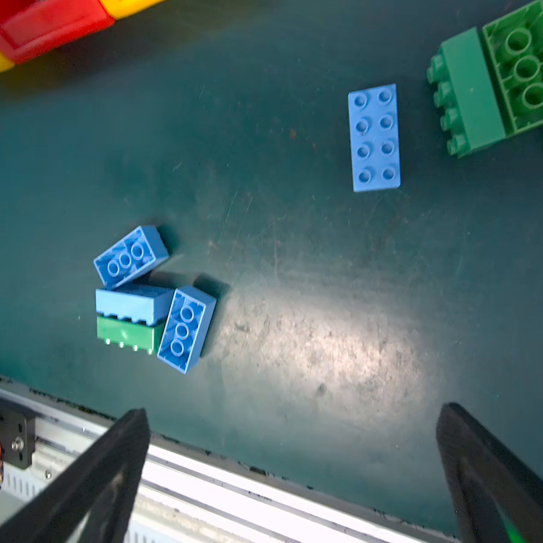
In this picture, how far from the camera is the lone blue brick @ x=374, y=136?
a. 210 millimeters
b. 457 millimeters
a.
how wide would u say the lone blue brick @ x=374, y=136 is
a. 32 millimeters
b. 10 millimeters
c. 56 millimeters
d. 18 millimeters
a.
Quick one: depth of the green brick @ x=123, y=331?
a. 559 millimeters
b. 275 millimeters
b.
